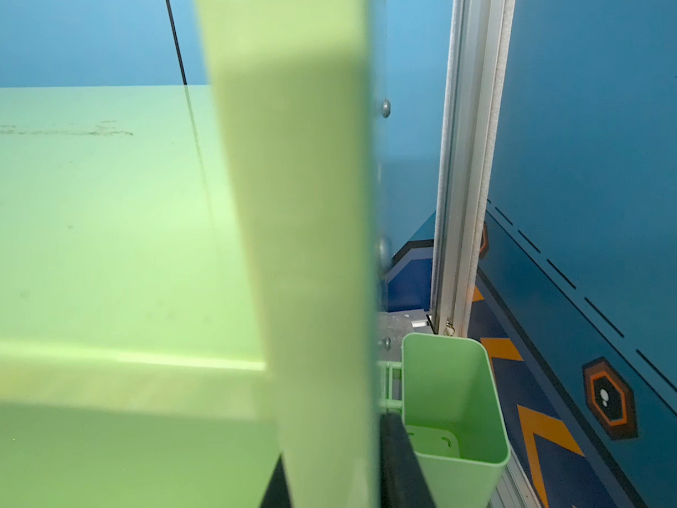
Does point x=526, y=466 or point x=543, y=336 sit farther from the camera?
point x=526, y=466
Camera distance of point x=426, y=22? (Unit: metres)
0.33m
Is point x=445, y=29 more remote from the camera than point x=62, y=176? Reply YES or NO.
YES
Depth order question: does point x=52, y=61 come after point x=644, y=218 going away from the camera? Reply YES or NO.
YES
